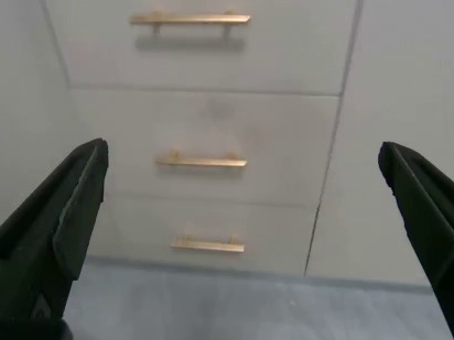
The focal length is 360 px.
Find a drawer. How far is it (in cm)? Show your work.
Pixel: (279, 54)
Opposite edges: (54, 28), (349, 28)
Size in the image = 349 - 54 = 295 px
Physical size ≈ 37.6 cm
Depth = focal length × physical size / size in the image = 360 × 37.6 / 295 = 45.9 cm
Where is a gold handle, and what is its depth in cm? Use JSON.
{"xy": [183, 242], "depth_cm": 71.7}
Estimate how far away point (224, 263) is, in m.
0.759
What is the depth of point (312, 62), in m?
0.454
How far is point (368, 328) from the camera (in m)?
0.765
